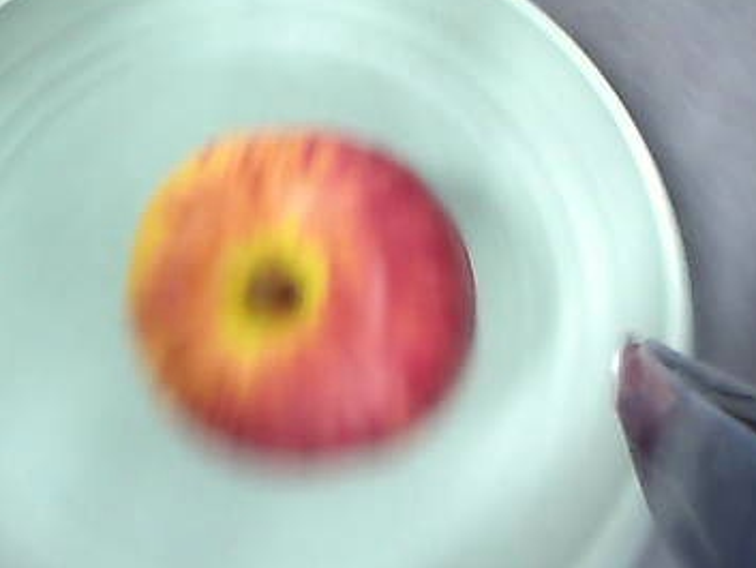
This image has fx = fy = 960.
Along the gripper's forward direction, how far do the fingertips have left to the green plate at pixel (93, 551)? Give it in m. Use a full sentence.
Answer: Along where the gripper points, the separation between its tips and the green plate at pixel (93, 551) is 0.062 meters.
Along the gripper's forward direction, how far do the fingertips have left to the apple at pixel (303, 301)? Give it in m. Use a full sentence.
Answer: Along where the gripper points, the separation between its tips and the apple at pixel (303, 301) is 0.035 meters.
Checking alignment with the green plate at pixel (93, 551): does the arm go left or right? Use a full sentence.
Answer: From the hand's current position, the green plate at pixel (93, 551) is to the left.
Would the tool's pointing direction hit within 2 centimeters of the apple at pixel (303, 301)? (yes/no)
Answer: yes
